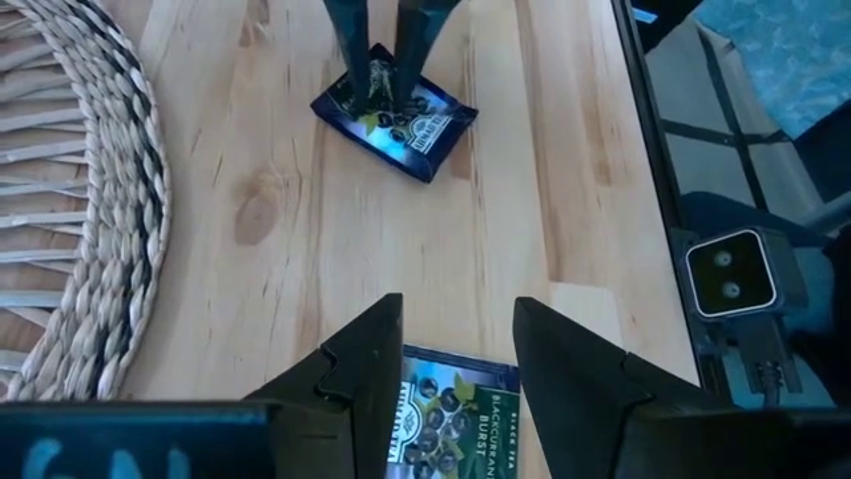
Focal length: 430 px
Q: Would lining up on the dark blue tea packet seen at 412,135 mean heading right? Reply YES or NO.
A: NO
Q: How far ahead, along the approach direction, is the dark blue tea packet seen at 412,135 from the gripper fingers? Use a full sentence.
A: Moving straight along its axis, the tool tip reaches the level of the dark blue tea packet seen at 412,135 after 5.6 inches.
Q: The dark blue tea packet seen at 412,135: does the gripper go up or down in its camera picture to point straight at it? Use a full sentence.
A: In this camera frame, the fingers aim at the dark blue tea packet seen at 412,135 once they move up.
